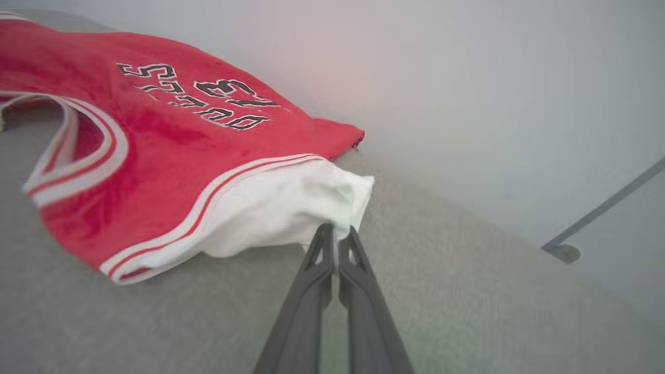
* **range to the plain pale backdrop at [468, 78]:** 12.8 in.
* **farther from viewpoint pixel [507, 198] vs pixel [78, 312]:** Pixel [507, 198].
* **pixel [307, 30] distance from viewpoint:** 14.6 in.
